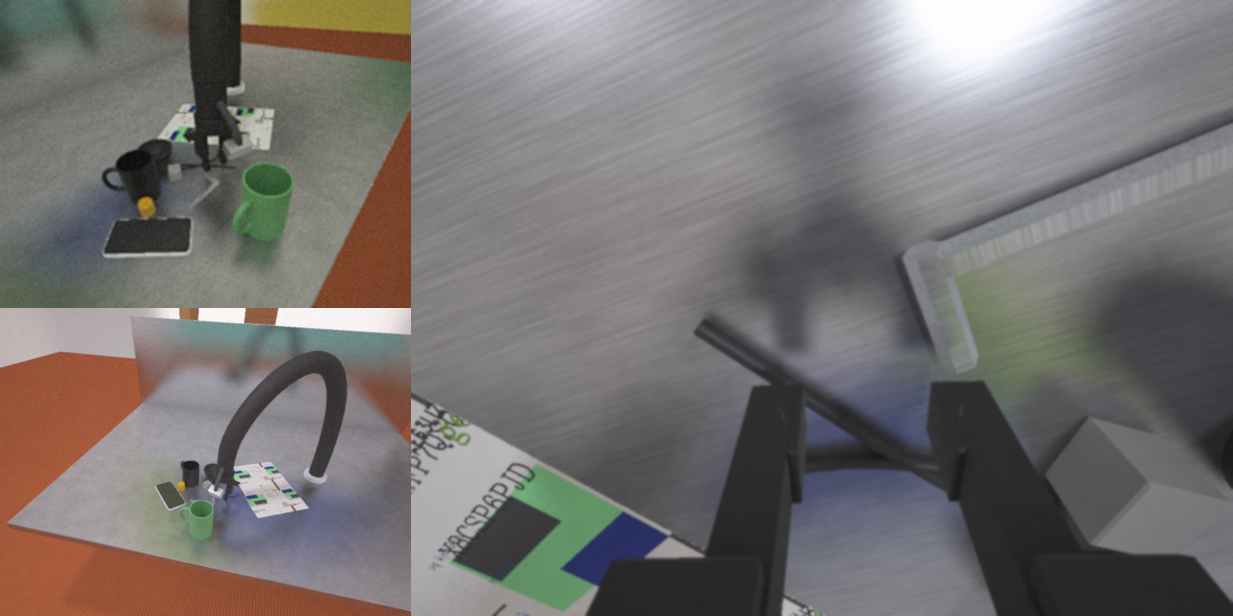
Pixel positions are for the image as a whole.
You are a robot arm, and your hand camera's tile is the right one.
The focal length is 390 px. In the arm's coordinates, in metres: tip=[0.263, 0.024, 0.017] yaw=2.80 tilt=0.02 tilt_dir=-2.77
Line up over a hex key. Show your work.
Hex key: at (1045, 225)
Spot straight below the gripper: (860, 364)
Error right in the picture ≈ 0.041 m
Error up in the picture ≈ 0.041 m
Picture right, in the arm's axes = (cos(yaw), sin(yaw)) = (cos(2.80), sin(2.80)) = (-0.942, 0.335)
Picture up, in the arm's axes = (-sin(yaw), cos(yaw)) = (-0.335, -0.942)
Move = error right · picture right + error up · picture up = 0.041 · (-0.942, 0.335) + 0.041 · (-0.335, -0.942) = (-0.052, -0.025) m
Target = tip + move = (0.263, 0.024) + (-0.052, -0.025) = (0.211, -0.001) m
Length of the move = √((-0.052)² + (-0.025)²) = 0.058 m
Already lined up (within 0.02 m)? 0.058 ≥ 0.02, so no
